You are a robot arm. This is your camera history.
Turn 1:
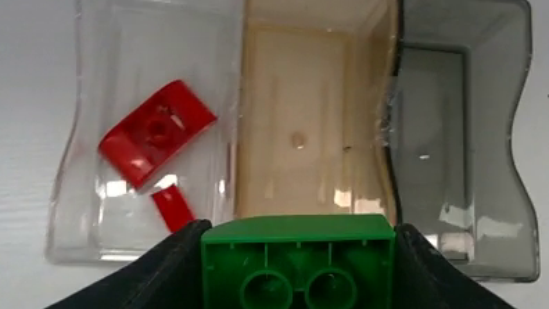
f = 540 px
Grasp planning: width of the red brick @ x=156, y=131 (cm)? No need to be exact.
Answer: 3 centimeters
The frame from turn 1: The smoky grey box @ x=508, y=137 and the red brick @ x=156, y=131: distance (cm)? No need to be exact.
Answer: 23 centimeters
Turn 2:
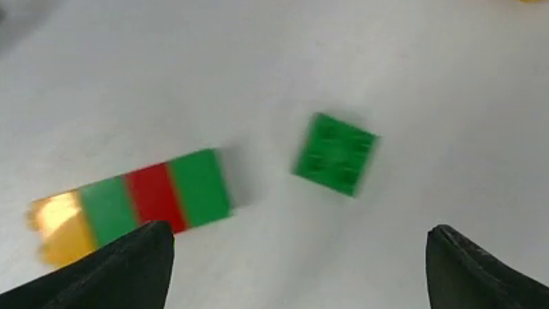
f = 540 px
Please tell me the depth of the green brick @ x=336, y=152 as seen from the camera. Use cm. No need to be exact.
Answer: 25 centimeters
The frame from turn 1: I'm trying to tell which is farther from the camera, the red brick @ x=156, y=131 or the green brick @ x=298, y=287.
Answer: The red brick
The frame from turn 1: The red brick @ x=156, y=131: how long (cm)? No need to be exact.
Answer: 6 centimeters
